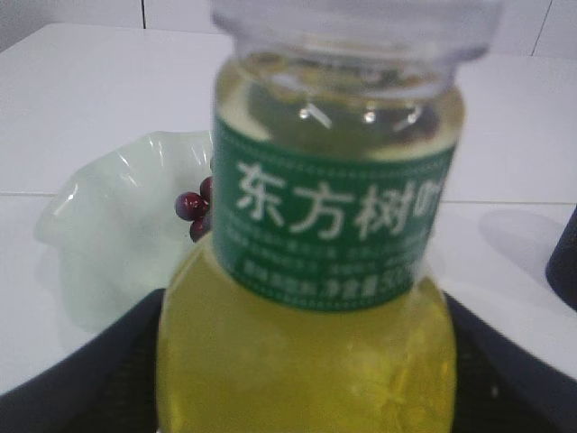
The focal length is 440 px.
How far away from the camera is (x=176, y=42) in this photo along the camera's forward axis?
0.782 m

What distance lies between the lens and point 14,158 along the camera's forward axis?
396mm

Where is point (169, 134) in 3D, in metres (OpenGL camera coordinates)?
(-0.088, 0.050, -0.329)

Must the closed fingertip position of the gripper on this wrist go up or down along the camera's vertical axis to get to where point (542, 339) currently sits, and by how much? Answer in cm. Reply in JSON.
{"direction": "down", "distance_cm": 5.1}

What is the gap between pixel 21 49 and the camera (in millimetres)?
671

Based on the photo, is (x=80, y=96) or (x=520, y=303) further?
(x=80, y=96)

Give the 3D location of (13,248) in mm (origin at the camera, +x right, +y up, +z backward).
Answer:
(-181, -31, -295)

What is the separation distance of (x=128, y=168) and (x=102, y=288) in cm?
9.8

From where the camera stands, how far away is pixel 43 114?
482mm

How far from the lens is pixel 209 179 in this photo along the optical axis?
0.973ft

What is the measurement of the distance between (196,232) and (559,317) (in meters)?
0.238

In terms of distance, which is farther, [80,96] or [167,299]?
[80,96]

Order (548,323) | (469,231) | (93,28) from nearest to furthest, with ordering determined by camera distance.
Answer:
1. (548,323)
2. (469,231)
3. (93,28)

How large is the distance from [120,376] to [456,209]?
1.164 feet

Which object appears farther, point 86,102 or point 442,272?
point 86,102

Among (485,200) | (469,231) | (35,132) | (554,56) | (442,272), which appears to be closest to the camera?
(442,272)

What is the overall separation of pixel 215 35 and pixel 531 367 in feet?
2.857

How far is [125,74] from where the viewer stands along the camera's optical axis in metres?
0.619

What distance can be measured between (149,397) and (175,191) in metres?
0.238

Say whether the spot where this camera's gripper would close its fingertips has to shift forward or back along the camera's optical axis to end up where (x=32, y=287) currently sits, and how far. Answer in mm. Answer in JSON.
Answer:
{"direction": "forward", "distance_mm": 146}

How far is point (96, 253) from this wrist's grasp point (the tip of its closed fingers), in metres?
0.175

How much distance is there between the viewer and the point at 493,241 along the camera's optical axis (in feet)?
1.159

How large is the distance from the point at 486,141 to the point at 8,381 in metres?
0.513

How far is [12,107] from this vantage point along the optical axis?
48.8 centimetres

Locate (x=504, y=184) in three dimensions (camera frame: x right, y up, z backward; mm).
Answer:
(211, 17, -439)

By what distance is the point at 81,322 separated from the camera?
191 mm

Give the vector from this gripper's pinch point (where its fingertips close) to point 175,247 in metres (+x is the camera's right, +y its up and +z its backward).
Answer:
(-0.080, 0.000, -0.184)
